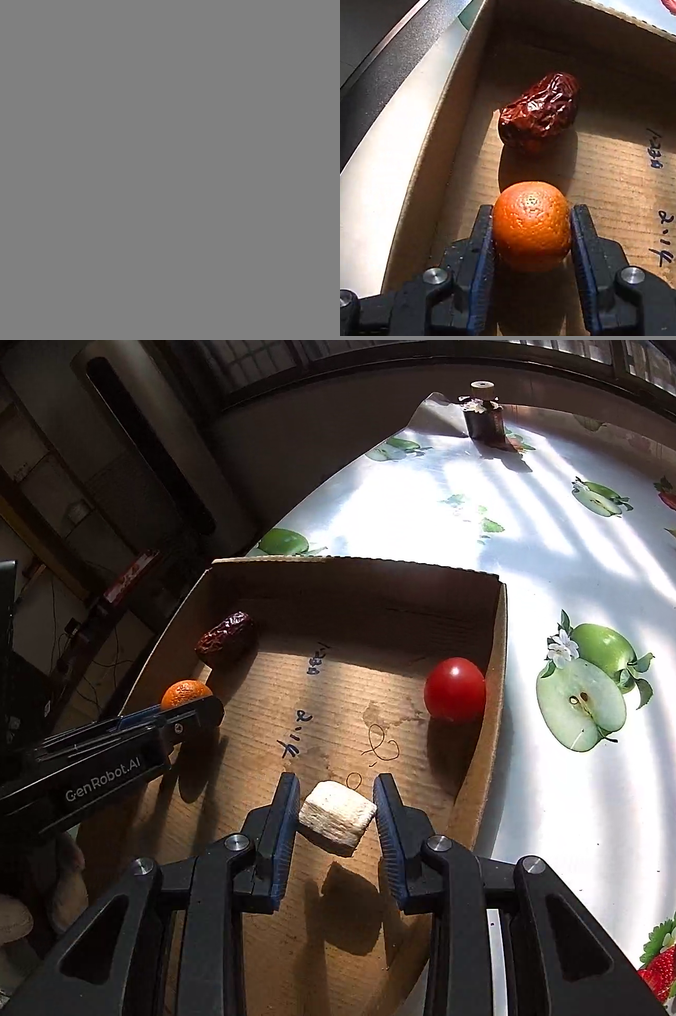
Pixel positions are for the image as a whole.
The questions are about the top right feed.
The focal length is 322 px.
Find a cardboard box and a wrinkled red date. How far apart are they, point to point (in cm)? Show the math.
Cardboard box: pixel (641, 56), depth ≈ 16.3 cm
Wrinkled red date: pixel (539, 112), depth ≈ 12.8 cm
Gap across the image ≈ 6.4 cm
Depth gap = 16.3 - 12.8 = 3.5 cm
Distance = √(gap across the image² + depth gap²) = √(6.4² + 3.5²) = 7.3 cm
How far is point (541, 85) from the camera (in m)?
0.138
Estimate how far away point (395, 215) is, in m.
0.116
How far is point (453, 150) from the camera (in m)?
0.132
